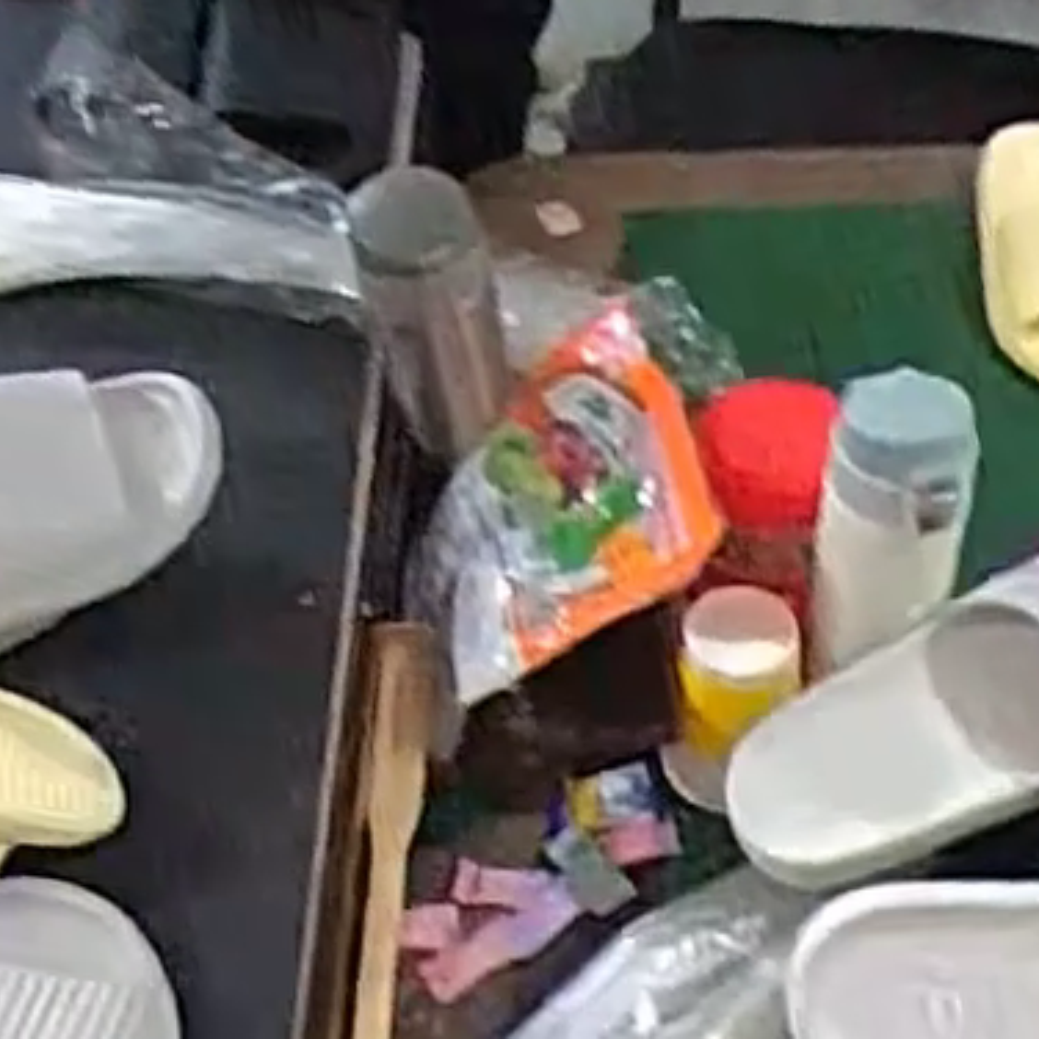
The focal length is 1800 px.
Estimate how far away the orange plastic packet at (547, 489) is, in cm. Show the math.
Opposite edges: (670, 280), (440, 755)
Physical size ≈ 26.4 cm
Size in the image = √((670 - 440)² + (755 - 280)²) = 528 px
Depth = focal length · physical size / size in the image = 1800 · 26.4 / 528 = 90.0 cm
